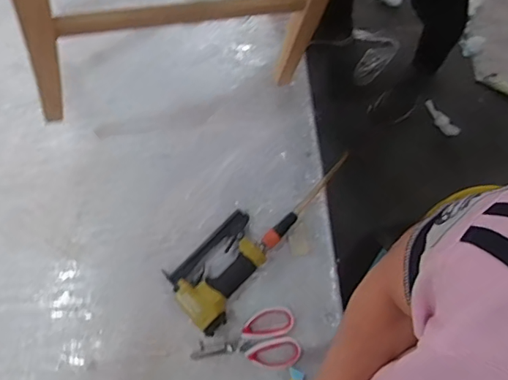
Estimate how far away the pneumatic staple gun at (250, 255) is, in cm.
87.2
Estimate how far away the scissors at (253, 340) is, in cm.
84.5
